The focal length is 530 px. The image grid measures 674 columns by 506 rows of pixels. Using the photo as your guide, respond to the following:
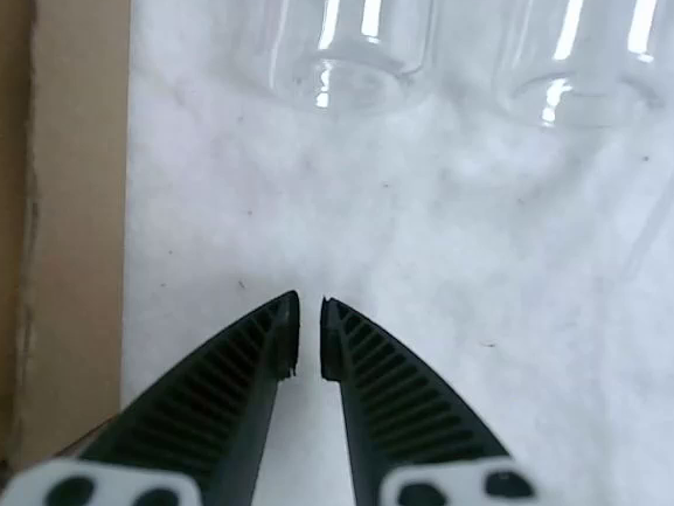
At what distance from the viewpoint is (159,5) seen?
0.533 ft

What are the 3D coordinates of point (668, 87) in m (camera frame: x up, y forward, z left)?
(0.051, 0.164, -0.103)

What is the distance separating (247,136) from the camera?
16.4 cm

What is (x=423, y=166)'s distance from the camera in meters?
0.168

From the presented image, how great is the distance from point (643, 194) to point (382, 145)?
3.27 inches

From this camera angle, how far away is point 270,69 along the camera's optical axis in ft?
0.523

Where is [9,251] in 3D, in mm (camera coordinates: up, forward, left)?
(0, 147, 91)

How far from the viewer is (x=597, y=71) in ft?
0.513

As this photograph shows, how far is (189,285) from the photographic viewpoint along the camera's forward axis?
16.3 cm

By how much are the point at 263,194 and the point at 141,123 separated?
43 mm

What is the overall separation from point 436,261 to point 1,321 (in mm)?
127

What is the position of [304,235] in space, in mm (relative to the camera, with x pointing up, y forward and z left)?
(6, 165, 10)

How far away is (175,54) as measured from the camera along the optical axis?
16.6 centimetres

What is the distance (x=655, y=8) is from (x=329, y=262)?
0.125 meters

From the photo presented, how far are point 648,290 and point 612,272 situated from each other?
0.013m

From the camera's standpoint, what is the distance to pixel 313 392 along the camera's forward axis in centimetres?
16.4

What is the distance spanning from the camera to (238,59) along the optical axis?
0.535 feet

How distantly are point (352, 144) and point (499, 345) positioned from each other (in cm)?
7.8
